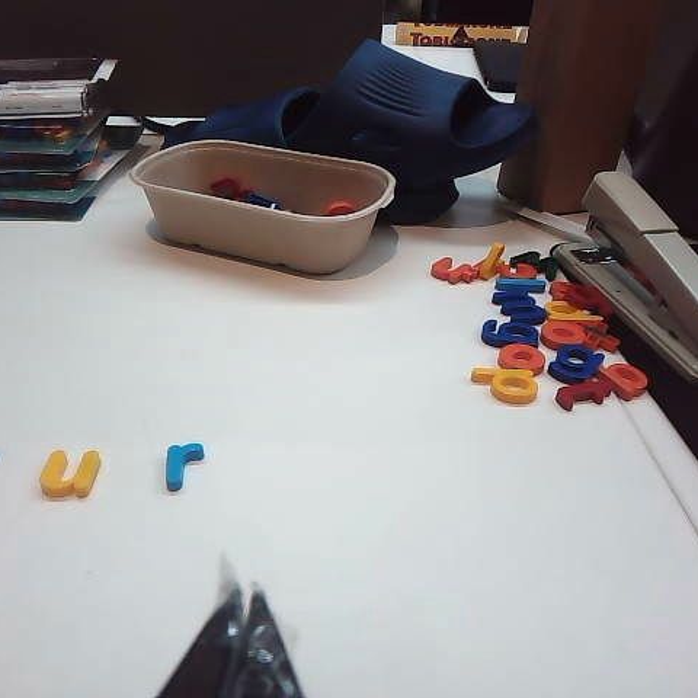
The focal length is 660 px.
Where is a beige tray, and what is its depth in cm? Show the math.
Pixel: (269, 218)
Endpoints: (135, 183), (375, 224)
Size in the image = √((375 - 135)² + (224 - 183)²) = 243 px
Actual size ≈ 16.8 cm
Depth = focal length · actual size / size in the image = 660 · 16.8 / 243 = 45.6 cm
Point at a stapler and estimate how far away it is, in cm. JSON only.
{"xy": [668, 278], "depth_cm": 37.4}
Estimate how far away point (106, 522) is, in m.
0.274
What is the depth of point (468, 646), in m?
0.232
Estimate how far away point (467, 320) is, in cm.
41.0
